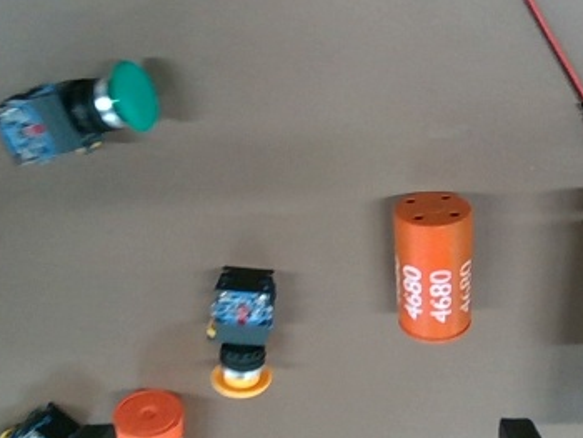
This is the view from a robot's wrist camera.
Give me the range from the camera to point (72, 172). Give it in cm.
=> Approx. 39.5 cm.
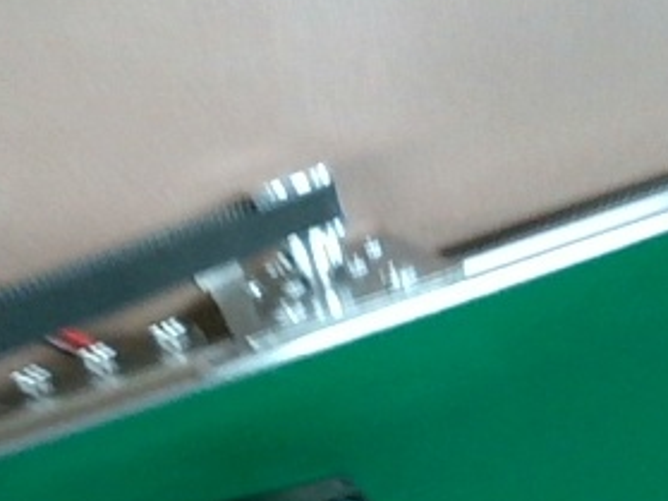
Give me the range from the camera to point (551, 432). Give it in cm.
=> Approx. 19.9 cm.
